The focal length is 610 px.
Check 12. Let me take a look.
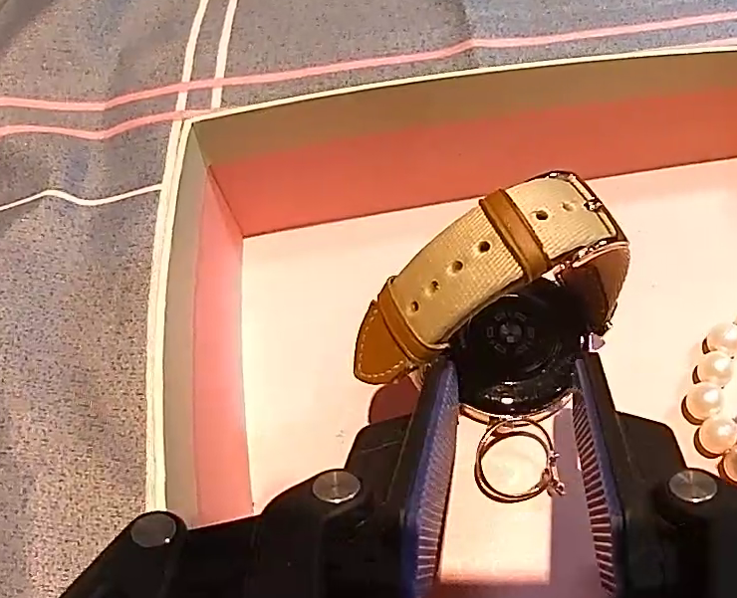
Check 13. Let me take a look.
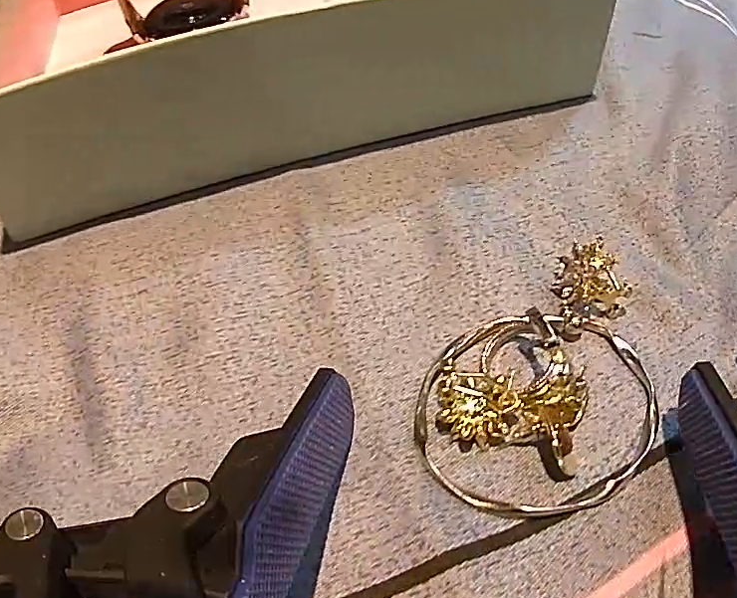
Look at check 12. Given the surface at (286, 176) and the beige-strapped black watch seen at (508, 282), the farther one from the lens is the surface at (286, 176).
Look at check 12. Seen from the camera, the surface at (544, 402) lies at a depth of 0.14 m.
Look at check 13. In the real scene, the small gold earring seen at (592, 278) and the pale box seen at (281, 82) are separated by 0.09 m, point to point.
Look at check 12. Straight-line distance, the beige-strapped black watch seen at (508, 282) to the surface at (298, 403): 0.07 m.
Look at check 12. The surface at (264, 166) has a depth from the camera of 0.16 m.
